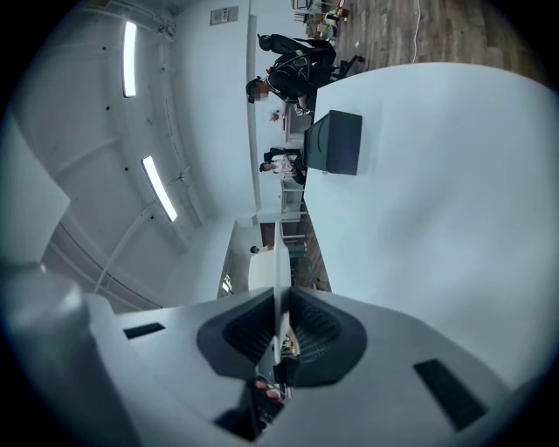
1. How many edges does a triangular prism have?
Nine edges
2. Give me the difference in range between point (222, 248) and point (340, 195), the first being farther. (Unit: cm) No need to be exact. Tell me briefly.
Close to 251cm.
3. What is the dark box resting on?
The dark box is resting on the white tabletop.
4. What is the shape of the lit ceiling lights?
The lit ceiling lights are long, narrow and straight, like bars.
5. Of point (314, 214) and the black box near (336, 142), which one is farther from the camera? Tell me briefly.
Point (314, 214) is deeper.
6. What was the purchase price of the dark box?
The price of the dark box cannot be determined from the photo.
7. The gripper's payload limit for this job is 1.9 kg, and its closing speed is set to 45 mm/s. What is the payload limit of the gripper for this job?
1.9 kg
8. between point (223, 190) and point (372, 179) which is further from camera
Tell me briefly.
Point (223, 190) lies farther out.
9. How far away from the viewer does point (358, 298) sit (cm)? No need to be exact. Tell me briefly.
27cm, roughly.
